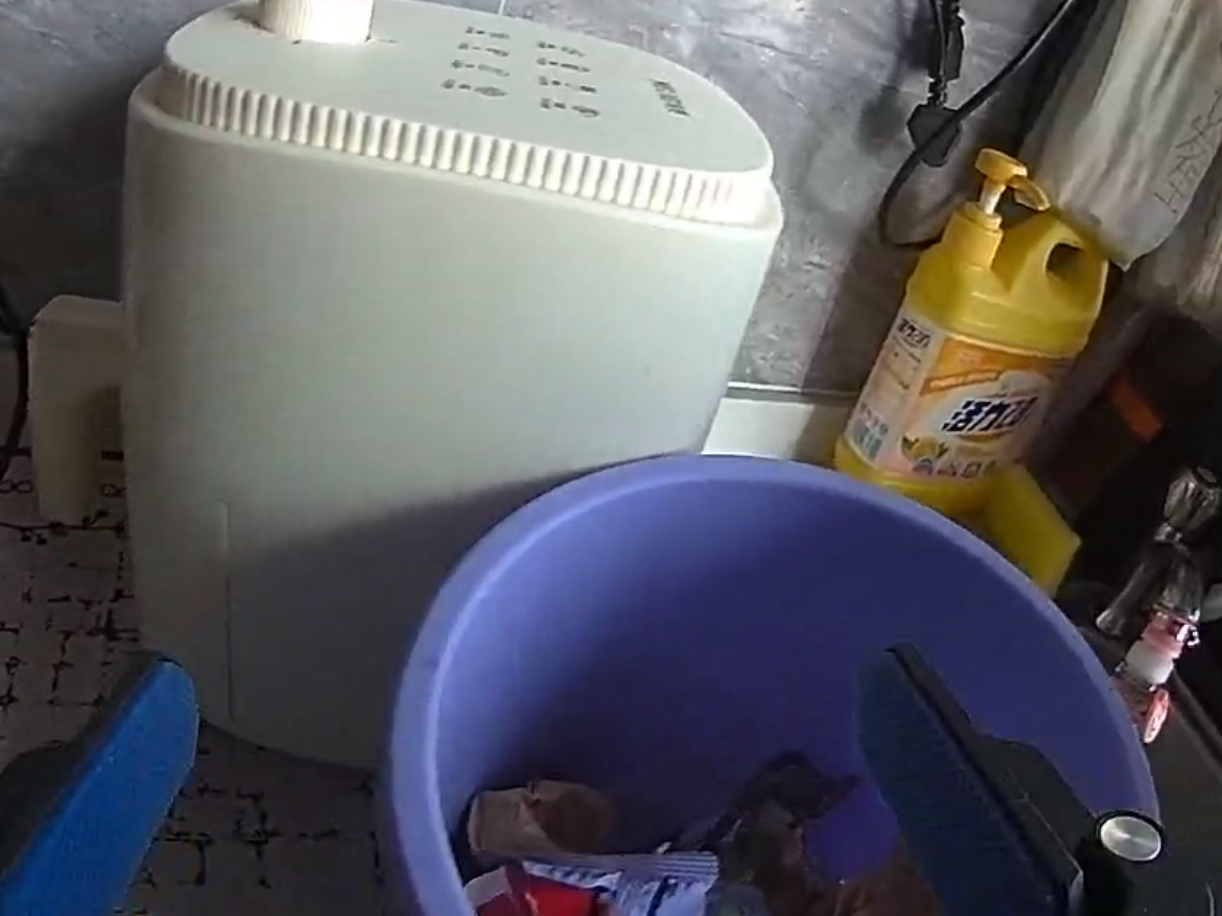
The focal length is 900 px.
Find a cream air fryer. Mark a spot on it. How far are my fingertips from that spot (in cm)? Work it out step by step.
Where the fingertips would meet: at (519, 647), depth ≈ 13.1 cm
Cream air fryer: at (439, 258), depth ≈ 21.2 cm
Ahead = object depth - fingertip depth = 21.2 - 13.1 = 8.1 cm
Right of the fingertips ≈ -1.9 cm
Down from the fingertips ≈ -7.2 cm
Total distance = sqrt(ahead^2 + right^2 + down^2) = sqrt(8.1^2 + (-1.9)^2 + (-7.2)^2) = 11.0 cm
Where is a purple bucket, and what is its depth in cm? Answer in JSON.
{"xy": [657, 626], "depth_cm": 26.9}
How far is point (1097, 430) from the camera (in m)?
0.580
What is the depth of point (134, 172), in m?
0.225
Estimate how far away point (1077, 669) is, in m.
0.209
